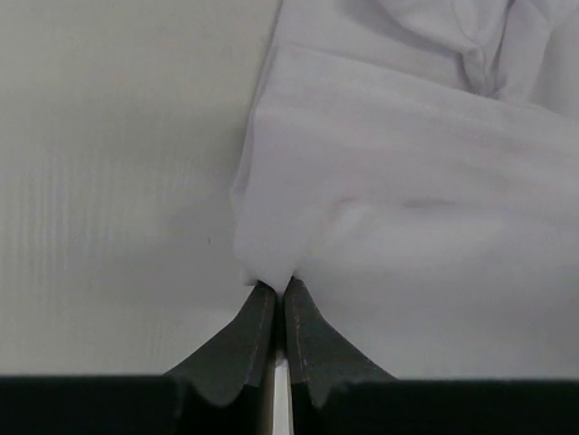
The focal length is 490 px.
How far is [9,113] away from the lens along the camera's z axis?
20.2 centimetres

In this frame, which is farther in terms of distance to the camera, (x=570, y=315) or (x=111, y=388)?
(x=570, y=315)

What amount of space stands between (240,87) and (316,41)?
0.130ft

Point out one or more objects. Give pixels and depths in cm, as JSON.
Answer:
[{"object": "shirt", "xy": [470, 189], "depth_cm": 20.6}]

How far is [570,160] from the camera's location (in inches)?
8.42

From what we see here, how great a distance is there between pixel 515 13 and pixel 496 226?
0.10 meters

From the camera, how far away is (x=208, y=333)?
0.21 m

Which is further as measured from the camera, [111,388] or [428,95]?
[428,95]

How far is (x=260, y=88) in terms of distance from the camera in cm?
21.2

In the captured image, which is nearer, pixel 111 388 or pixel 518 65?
pixel 111 388

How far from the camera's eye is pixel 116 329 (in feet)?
0.69

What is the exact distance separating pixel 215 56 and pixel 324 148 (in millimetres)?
63

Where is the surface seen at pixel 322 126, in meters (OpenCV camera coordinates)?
(0.014, -0.038, 0.206)

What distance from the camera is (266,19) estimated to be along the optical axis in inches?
8.46

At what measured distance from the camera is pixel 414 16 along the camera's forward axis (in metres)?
0.22

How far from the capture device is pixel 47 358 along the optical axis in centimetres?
20.5

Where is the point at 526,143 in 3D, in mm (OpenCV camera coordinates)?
(104, -32, 214)

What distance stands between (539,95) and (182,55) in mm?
167
